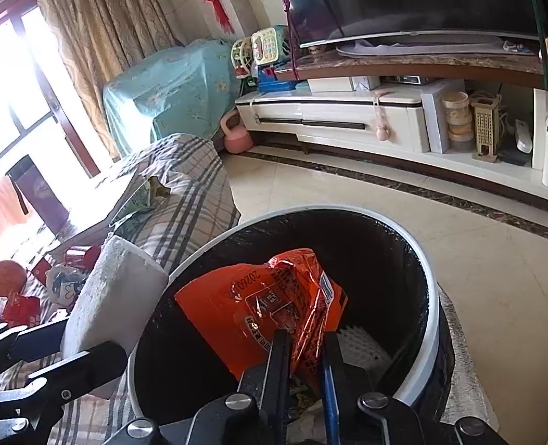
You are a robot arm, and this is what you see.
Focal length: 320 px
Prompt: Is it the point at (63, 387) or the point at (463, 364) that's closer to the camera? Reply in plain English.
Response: Of the point at (63, 387) and the point at (463, 364), nearest the camera position is the point at (63, 387).

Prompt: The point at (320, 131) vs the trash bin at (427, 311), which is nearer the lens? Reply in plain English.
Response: Of the point at (320, 131) and the trash bin at (427, 311), nearest the camera position is the trash bin at (427, 311).

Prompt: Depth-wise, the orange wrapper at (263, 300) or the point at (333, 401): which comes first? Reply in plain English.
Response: The orange wrapper at (263, 300) and the point at (333, 401) differ in depth, and the closer of them is the point at (333, 401).

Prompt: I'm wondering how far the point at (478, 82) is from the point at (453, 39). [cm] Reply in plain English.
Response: The straight-line distance between the point at (453, 39) and the point at (478, 82) is 17.6 cm.

